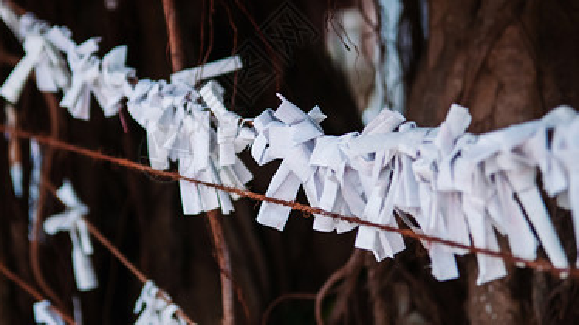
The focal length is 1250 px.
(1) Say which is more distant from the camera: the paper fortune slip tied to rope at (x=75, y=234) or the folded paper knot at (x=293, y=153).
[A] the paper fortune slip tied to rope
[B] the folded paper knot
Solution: A
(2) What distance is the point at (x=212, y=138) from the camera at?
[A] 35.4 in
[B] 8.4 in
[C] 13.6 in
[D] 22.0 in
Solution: A
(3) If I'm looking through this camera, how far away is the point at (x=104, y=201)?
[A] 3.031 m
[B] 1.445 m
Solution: B
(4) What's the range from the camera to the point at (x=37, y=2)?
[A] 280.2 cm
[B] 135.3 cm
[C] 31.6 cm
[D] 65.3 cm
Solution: B
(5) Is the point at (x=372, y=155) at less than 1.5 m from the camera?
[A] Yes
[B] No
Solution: A
